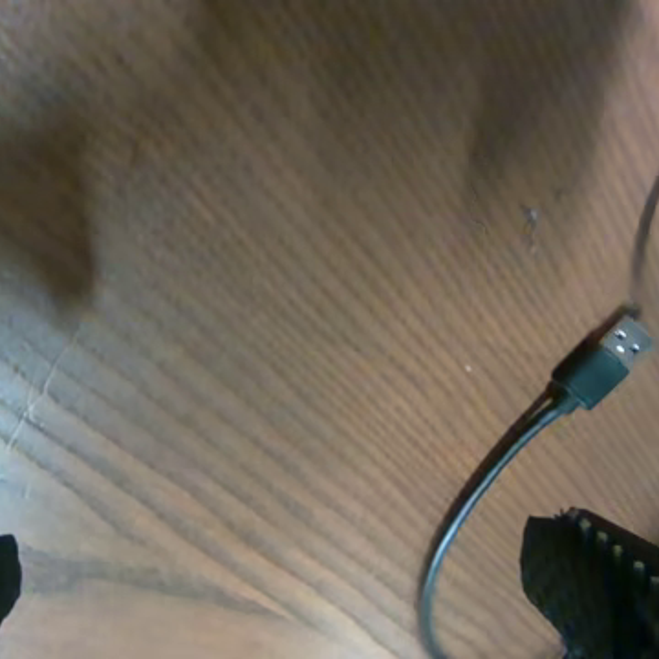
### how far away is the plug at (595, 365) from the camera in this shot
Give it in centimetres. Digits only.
18.9

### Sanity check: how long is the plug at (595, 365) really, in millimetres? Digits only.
33

